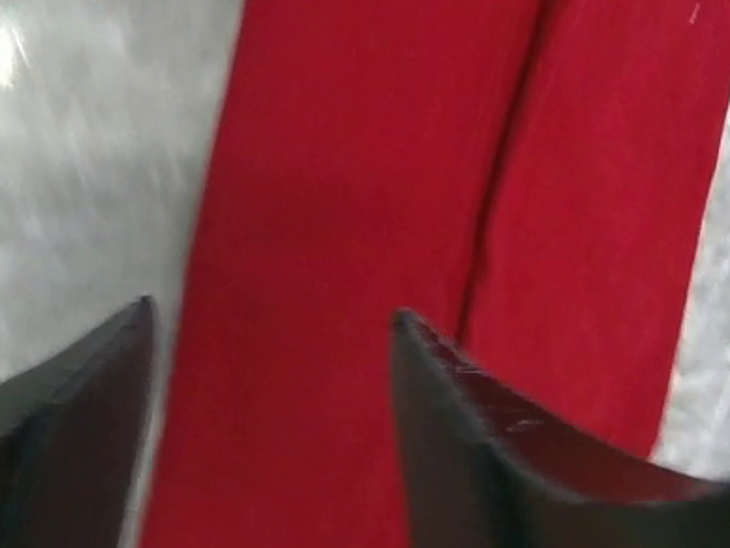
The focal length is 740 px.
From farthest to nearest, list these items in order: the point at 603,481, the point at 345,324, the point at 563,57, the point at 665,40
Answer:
the point at 665,40
the point at 563,57
the point at 345,324
the point at 603,481

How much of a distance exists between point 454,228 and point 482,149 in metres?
0.034

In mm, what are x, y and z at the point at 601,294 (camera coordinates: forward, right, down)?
(352, 108, 9)

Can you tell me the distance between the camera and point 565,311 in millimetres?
341

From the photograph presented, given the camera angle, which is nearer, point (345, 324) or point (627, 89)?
point (345, 324)

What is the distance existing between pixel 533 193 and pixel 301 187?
0.106 meters

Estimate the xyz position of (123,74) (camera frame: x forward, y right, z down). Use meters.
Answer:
(0.239, -0.081, -0.067)

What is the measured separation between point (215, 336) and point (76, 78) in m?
0.102

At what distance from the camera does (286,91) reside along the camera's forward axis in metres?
0.264

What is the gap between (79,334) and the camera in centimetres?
24.7

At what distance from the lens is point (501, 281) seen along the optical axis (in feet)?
1.052

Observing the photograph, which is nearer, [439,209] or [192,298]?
[192,298]

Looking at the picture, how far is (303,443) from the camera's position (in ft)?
0.948

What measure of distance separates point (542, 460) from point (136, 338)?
0.071 meters

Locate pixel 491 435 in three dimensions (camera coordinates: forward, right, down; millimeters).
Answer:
(86, 14, 18)

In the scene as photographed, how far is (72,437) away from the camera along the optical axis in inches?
3.61

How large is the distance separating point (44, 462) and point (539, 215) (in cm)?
27.0

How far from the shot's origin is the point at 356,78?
0.901 feet

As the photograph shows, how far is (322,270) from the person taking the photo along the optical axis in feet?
0.925

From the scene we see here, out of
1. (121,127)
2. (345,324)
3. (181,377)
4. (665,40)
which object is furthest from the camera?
(665,40)

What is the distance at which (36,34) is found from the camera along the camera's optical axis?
224mm

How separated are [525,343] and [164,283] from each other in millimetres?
163

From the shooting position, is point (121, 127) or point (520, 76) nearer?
point (121, 127)
